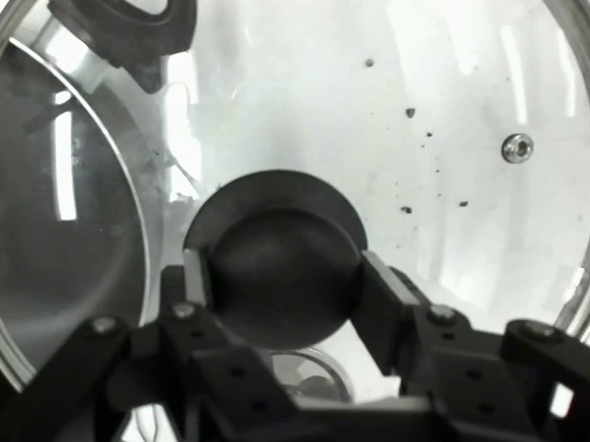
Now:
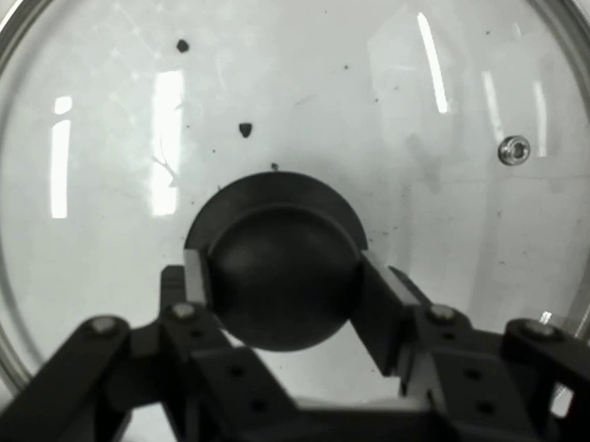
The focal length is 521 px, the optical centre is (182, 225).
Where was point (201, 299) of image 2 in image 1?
on the gripper
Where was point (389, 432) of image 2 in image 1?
on the gripper
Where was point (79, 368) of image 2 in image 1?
on the gripper
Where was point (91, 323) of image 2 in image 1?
on the gripper
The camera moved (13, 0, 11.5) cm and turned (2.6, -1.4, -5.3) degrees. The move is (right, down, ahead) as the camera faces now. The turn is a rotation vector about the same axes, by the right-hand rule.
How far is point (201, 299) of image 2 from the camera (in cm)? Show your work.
Same point in image 1: it moves with the camera, so can't triangulate
Depth by eye ~ 13.3 cm
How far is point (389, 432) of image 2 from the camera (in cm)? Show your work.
Same point in image 1: it moves with the camera, so can't triangulate
Depth by eye ~ 9.1 cm
